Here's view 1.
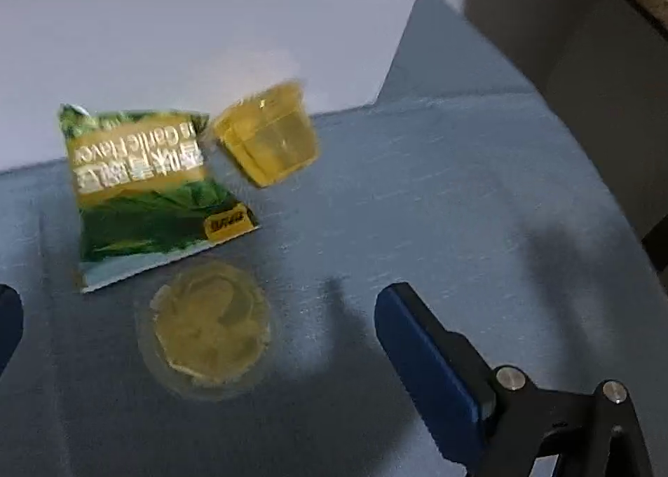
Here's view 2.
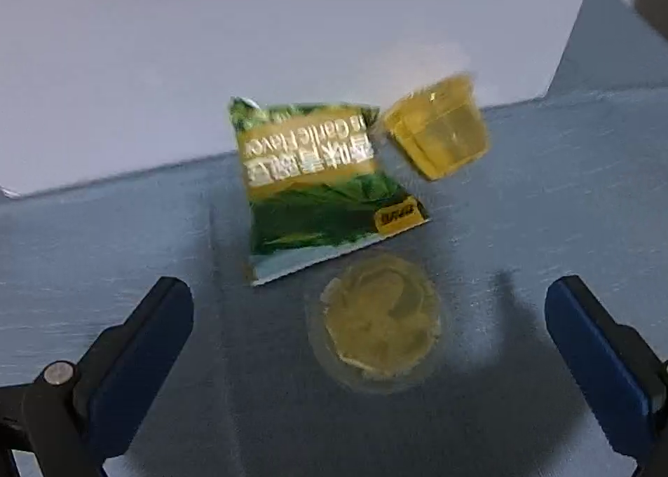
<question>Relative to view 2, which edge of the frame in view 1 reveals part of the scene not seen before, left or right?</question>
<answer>right</answer>
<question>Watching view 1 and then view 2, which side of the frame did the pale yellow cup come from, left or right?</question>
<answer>left</answer>
